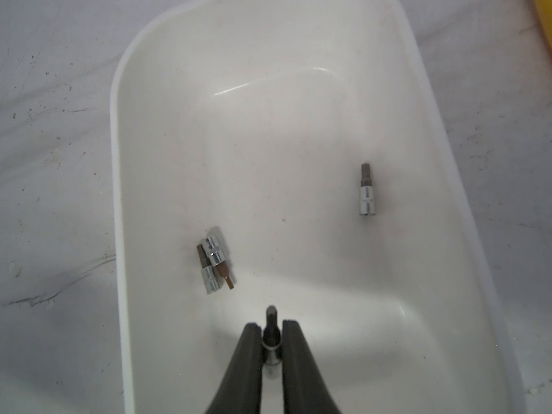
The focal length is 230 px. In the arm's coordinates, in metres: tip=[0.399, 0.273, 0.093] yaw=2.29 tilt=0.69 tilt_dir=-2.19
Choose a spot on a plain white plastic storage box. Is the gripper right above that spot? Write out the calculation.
Plain white plastic storage box: at (263, 94)
Spot straight below the gripper: (271, 334)
Error right in the picture ≈ -0.018 m
Error up in the picture ≈ 0.148 m
Picture right, in the arm's axes = (cos(yaw), sin(yaw)) = (cos(2.29), sin(2.29)) = (-0.659, 0.752)
Picture up, in the arm's axes = (-sin(yaw), cos(yaw)) = (-0.752, -0.659)
Move = error right · picture right + error up · picture up = -0.018 · (-0.659, 0.752) + 0.148 · (-0.752, -0.659) = (-0.099, -0.111) m
Target = tip + move = (0.399, 0.273) + (-0.099, -0.111) = (0.300, 0.162) m
Distance to move = √((-0.099)² + (-0.111)²) = 0.149 m
Lined up (within 0.02 m)? 0.149 ≥ 0.02, so no
